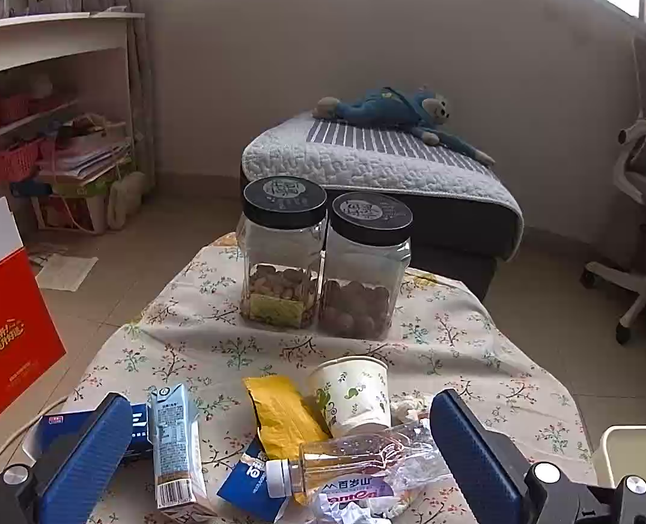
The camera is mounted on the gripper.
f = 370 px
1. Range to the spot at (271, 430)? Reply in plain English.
The photo places the spot at (271, 430) at a depth of 30.0 cm.
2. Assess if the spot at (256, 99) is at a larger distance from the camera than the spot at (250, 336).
Yes
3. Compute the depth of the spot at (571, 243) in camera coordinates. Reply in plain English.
The spot at (571, 243) appears at a camera distance of 130.4 cm.
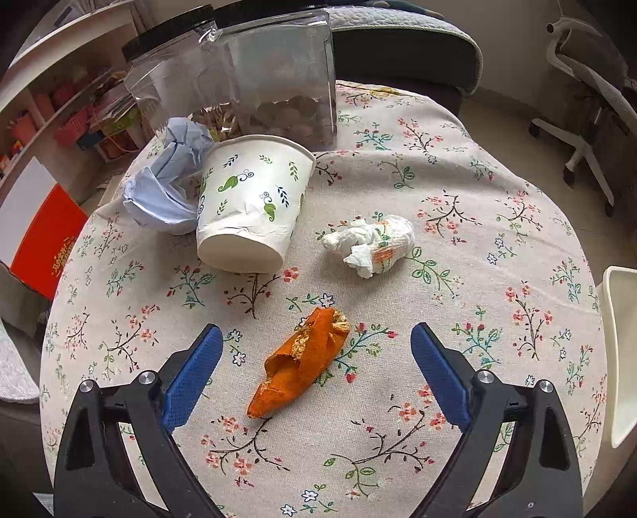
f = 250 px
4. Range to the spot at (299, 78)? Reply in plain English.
The photo places the spot at (299, 78) at a depth of 15.7 cm.
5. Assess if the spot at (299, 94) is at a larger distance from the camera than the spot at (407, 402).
Yes
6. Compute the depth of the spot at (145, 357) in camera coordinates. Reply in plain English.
The spot at (145, 357) appears at a camera distance of 13.4 cm.
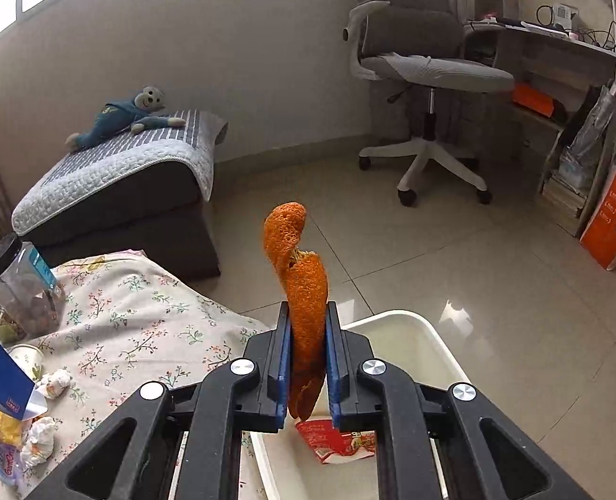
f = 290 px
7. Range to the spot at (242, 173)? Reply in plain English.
The photo places the spot at (242, 173) at a depth of 125.5 cm.
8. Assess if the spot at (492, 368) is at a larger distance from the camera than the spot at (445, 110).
No
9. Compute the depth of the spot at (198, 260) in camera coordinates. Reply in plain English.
The spot at (198, 260) appears at a camera distance of 72.2 cm.
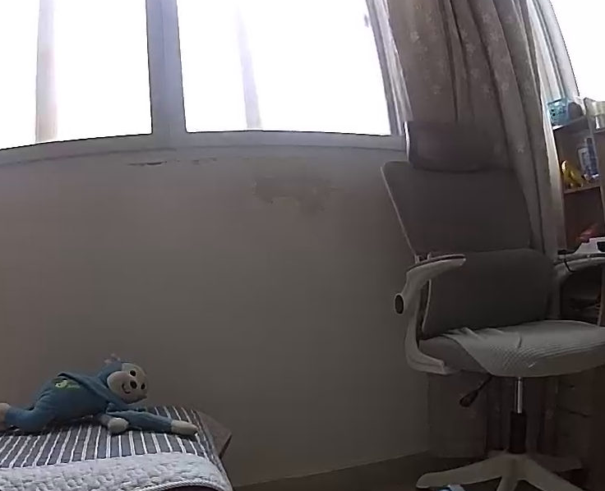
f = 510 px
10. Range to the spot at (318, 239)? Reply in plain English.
The photo places the spot at (318, 239) at a depth of 147.7 cm.
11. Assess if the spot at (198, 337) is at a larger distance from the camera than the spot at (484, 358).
Yes
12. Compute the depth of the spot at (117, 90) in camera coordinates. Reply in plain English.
The spot at (117, 90) appears at a camera distance of 136.8 cm.
